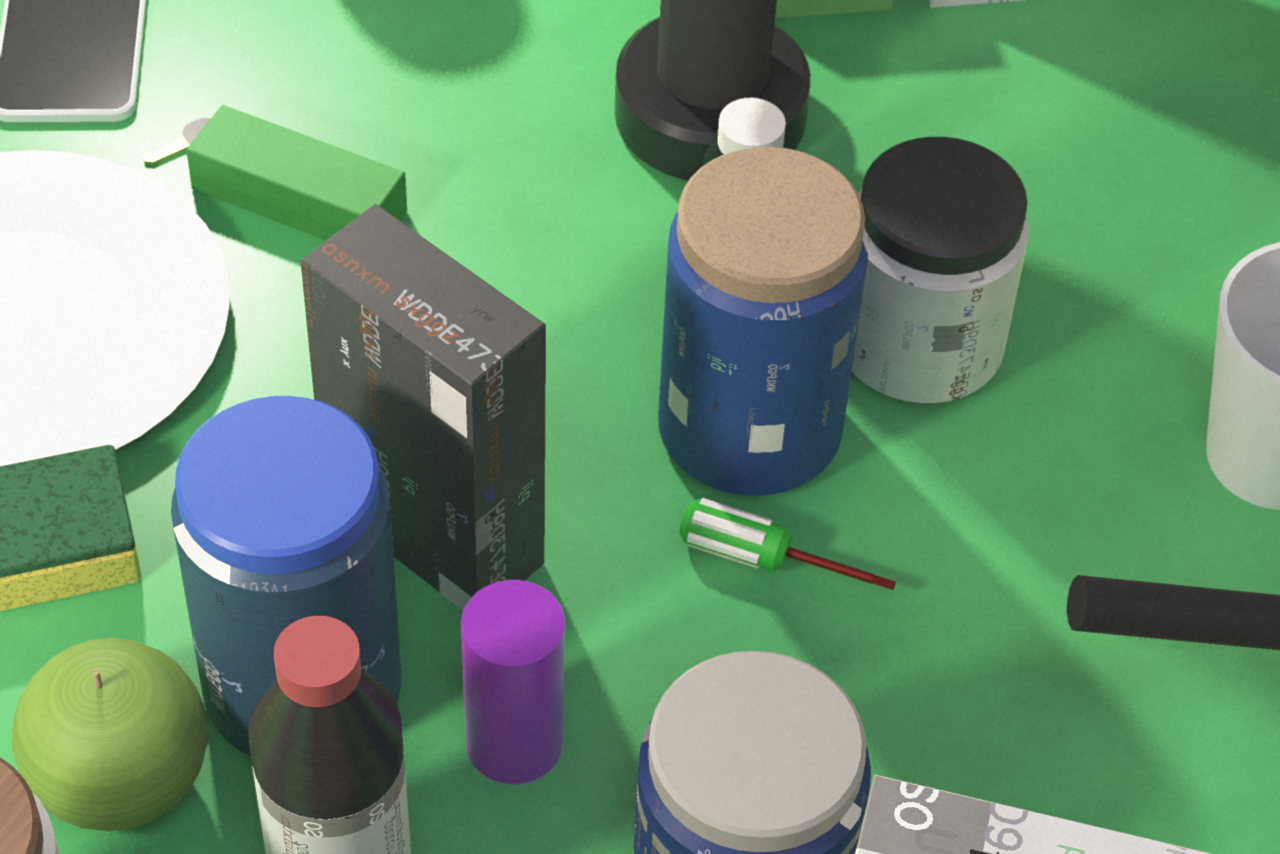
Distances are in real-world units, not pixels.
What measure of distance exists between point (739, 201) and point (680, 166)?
0.654ft

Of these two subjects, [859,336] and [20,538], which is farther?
[859,336]

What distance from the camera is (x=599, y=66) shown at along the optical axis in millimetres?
1394

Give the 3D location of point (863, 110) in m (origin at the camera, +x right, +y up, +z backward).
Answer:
(0.112, 0.159, -1.381)

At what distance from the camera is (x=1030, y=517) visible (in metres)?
1.23

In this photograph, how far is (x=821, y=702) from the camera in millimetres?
1051

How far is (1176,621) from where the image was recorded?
3.464 feet

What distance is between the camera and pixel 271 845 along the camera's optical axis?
1.04 meters

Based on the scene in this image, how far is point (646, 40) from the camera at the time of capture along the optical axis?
135.7 cm

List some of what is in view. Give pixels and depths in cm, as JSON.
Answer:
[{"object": "jar", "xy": [752, 762], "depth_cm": 103.4}, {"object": "block", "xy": [289, 174], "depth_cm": 130.2}]

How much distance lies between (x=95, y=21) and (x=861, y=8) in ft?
1.28

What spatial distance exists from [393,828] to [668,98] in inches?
17.40

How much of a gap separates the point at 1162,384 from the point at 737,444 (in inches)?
8.60

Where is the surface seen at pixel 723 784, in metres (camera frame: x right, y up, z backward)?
(0.031, -0.134, -1.028)

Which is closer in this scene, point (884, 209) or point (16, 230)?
point (884, 209)

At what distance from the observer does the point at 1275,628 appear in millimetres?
1063

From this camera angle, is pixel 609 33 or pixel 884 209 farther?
pixel 609 33

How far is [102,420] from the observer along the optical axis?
1230 mm
